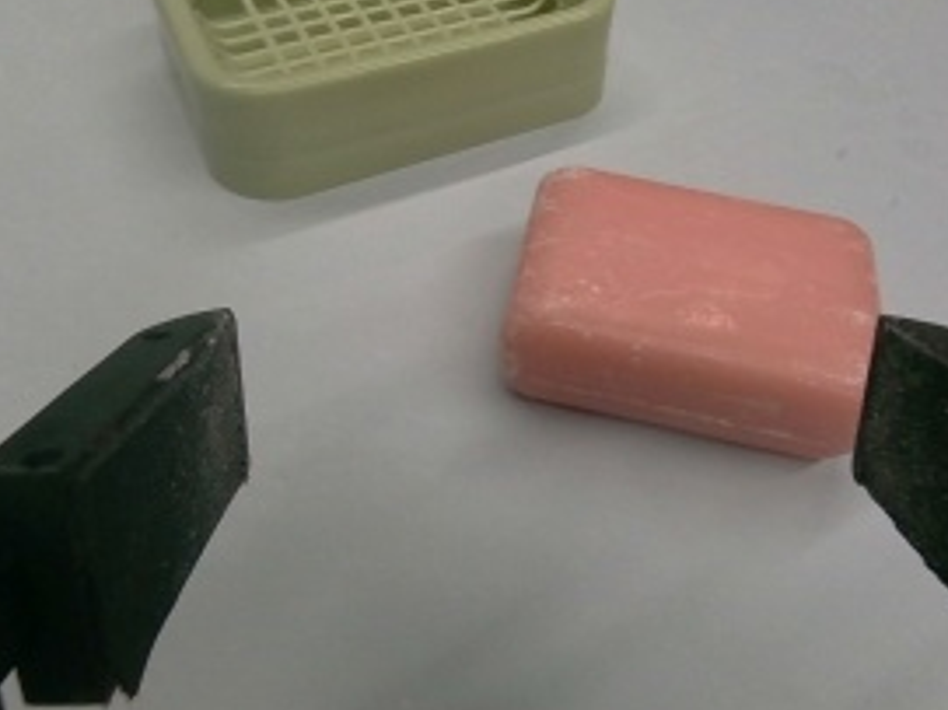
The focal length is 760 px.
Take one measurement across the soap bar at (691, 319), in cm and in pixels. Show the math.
Actual size ~ 5.4 cm
Edge pixels: (670, 429), (717, 192)
Apparent size = sqrt((717 - 670)**2 + (429 - 192)**2) = 242 px
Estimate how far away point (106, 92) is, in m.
0.227
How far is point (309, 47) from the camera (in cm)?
21.8
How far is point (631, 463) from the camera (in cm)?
16.2
